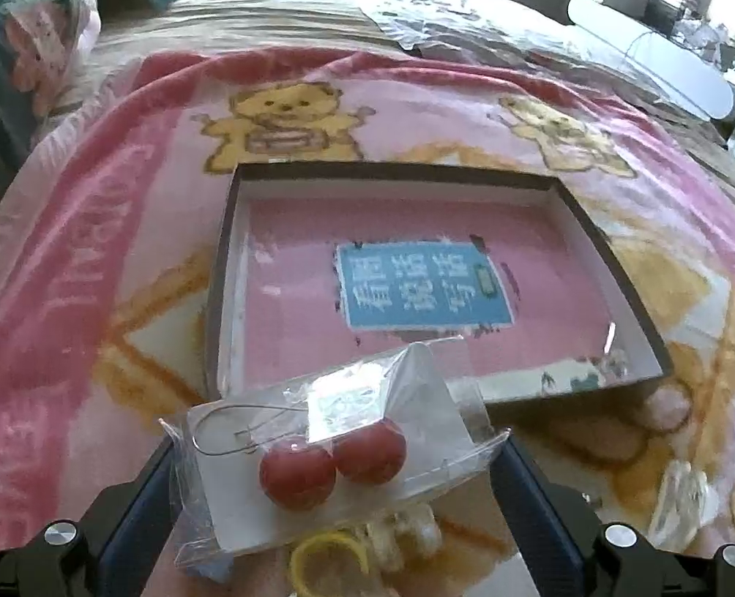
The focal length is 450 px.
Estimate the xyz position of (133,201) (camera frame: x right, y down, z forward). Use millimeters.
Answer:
(-210, -92, 365)

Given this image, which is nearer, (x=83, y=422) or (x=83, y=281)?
(x=83, y=422)

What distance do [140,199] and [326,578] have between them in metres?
0.35

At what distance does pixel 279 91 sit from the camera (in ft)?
1.73

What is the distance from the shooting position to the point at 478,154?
0.48 meters

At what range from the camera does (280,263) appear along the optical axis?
12.92 inches

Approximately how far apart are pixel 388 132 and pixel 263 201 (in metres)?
0.20

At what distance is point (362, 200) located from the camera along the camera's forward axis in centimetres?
38.8

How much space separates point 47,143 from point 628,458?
584 mm

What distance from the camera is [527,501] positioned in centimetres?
8.4

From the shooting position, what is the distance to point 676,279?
0.39m

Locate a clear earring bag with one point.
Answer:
[332,456]

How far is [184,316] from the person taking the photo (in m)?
0.29

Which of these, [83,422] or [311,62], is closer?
[83,422]

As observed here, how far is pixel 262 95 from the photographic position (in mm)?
522

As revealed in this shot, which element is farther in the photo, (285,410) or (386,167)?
(386,167)

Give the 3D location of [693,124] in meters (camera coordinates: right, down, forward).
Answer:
(0.764, -0.418, 0.792)

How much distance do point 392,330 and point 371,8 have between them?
0.98 m
